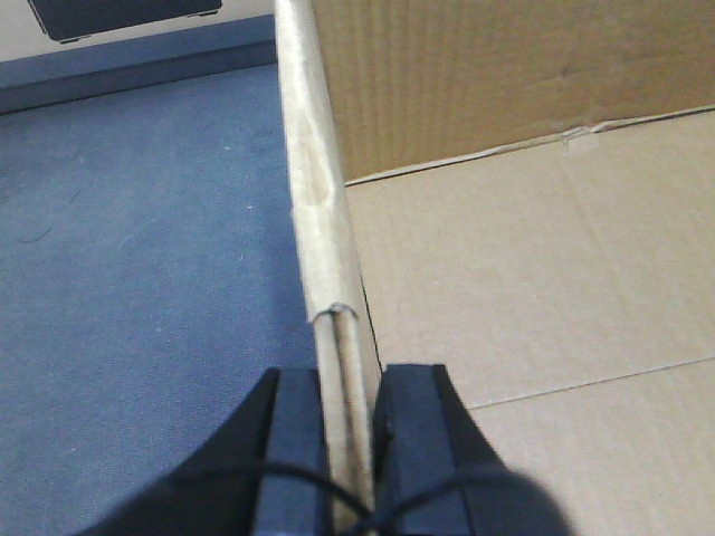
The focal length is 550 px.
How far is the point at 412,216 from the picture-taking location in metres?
0.326

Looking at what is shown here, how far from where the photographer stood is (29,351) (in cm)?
55.7

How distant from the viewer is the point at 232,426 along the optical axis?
88 millimetres

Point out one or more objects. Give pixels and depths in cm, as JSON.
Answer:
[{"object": "dent", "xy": [316, 191], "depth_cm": 10.6}]

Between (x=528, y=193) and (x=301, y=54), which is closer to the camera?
(x=301, y=54)

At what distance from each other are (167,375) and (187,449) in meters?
0.078

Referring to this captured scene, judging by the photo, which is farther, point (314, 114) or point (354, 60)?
point (354, 60)

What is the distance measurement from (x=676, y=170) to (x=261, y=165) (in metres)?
0.467

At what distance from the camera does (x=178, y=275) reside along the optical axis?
0.598m

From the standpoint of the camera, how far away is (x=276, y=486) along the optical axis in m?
0.074

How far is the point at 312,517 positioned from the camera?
7.1 centimetres

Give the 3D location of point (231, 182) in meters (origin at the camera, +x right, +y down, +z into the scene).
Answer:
(-0.139, -0.075, 0.678)

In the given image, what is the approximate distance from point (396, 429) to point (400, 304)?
0.710ft

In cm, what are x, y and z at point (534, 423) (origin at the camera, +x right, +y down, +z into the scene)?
(8.8, 8.4, 26.0)

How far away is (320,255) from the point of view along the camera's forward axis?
0.099m

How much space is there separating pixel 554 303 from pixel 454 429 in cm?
22.5

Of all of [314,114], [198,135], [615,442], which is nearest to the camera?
[314,114]

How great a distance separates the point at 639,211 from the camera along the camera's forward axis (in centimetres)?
31.3
